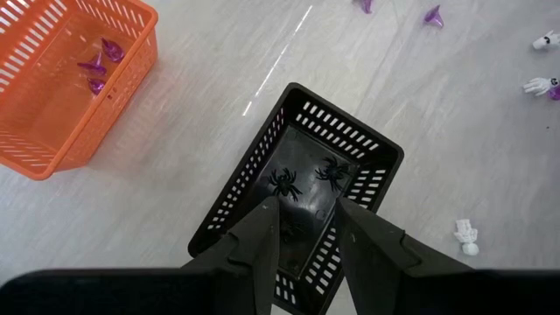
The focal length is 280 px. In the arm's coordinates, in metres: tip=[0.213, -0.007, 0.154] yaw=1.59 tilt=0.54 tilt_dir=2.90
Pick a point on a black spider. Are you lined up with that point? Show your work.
Black spider: at (283, 182)
Going straight down, the gripper lands at: (268, 209)
Error right in the image ≈ 0.012 m
Error up in the image ≈ 0.025 m
Image right, in the arm's axes = (cos(yaw), sin(yaw)) = (cos(1.59), sin(1.59)) = (-0.019, 1.000)
Image up, in the arm's axes = (-sin(yaw), cos(yaw)) = (-1.000, -0.019)
Move = error right × image right + error up × image up = 0.012 × (-0.019, 1.000) + 0.025 × (-1.000, -0.019) = (-0.025, 0.012) m
Goal = tip + move = (0.213, -0.007) + (-0.025, 0.012) = (0.188, 0.005) m
Length of the move = √((-0.025)² + 0.012²) = 0.028 m
Lined up (within 0.02 m)? 0.028 ≥ 0.02, so no
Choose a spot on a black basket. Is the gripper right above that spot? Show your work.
Black basket: at (310, 132)
Going straight down, the gripper lands at: (268, 209)
Error right in the image ≈ 0.038 m
Error up in the image ≈ 0.072 m
Image right, in the arm's axes = (cos(yaw), sin(yaw)) = (cos(1.59), sin(1.59)) = (-0.019, 1.000)
Image up, in the arm's axes = (-sin(yaw), cos(yaw)) = (-1.000, -0.019)
Move = error right × image right + error up × image up = 0.038 × (-0.019, 1.000) + 0.072 × (-1.000, -0.019) = (-0.073, 0.037) m
Goal = tip + move = (0.213, -0.007) + (-0.073, 0.037) = (0.140, 0.030) m
Length of the move = √((-0.073)² + 0.037²) = 0.082 m
Lined up (within 0.02 m)? 0.082 ≥ 0.02, so no
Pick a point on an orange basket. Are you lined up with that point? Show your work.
Orange basket: at (57, 119)
Going straight down, the gripper lands at: (268, 209)
Error right in the image ≈ -0.191 m
Error up in the image ≈ 0.079 m
Image right, in the arm's axes = (cos(yaw), sin(yaw)) = (cos(1.59), sin(1.59)) = (-0.019, 1.000)
Image up, in the arm's axes = (-sin(yaw), cos(yaw)) = (-1.000, -0.019)
Move = error right × image right + error up × image up = -0.191 × (-0.019, 1.000) + 0.079 × (-1.000, -0.019) = (-0.075, -0.193) m
Goal = tip + move = (0.213, -0.007) + (-0.075, -0.193) = (0.138, -0.200) m
Length of the move = √((-0.075)² + (-0.193)²) = 0.207 m
Lined up (within 0.02 m)? 0.207 ≥ 0.02, so no
